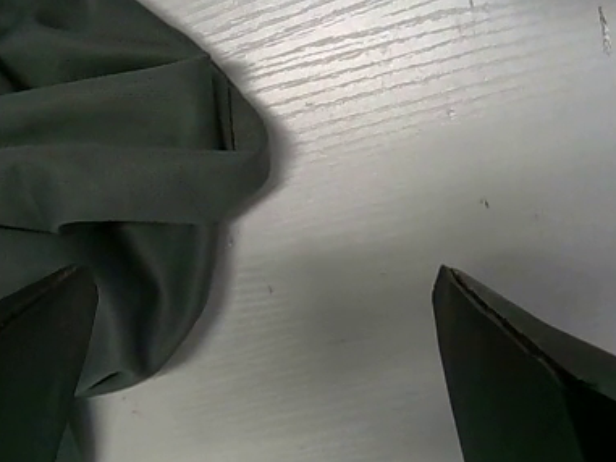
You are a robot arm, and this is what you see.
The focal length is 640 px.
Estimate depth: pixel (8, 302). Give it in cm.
The camera is 11.3 centimetres from pixel (8, 302).
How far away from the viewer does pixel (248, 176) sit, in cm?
Estimated at 20.5 centimetres.
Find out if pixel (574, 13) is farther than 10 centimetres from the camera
Yes
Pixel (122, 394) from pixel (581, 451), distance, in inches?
They're about 8.2 inches apart.
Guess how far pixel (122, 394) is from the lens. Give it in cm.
About 25.3 centimetres.
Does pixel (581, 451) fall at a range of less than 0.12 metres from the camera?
Yes
